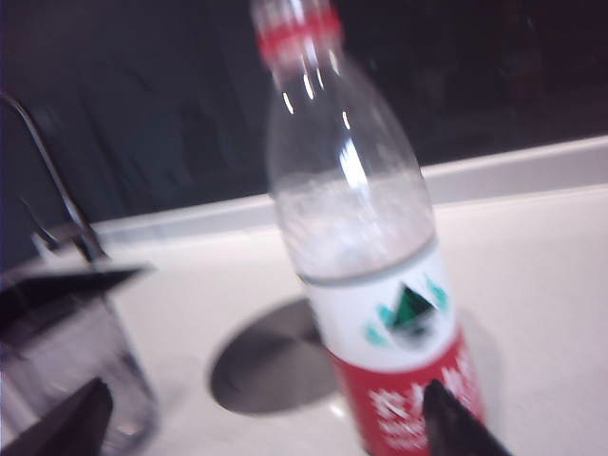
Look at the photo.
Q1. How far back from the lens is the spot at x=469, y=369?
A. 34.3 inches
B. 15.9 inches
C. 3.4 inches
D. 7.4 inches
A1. D.

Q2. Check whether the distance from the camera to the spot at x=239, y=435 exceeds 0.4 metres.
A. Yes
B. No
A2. B.

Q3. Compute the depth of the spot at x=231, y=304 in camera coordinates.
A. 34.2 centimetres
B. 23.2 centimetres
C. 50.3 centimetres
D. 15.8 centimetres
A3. C.

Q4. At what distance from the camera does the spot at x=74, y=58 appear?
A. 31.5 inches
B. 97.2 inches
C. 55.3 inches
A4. A.

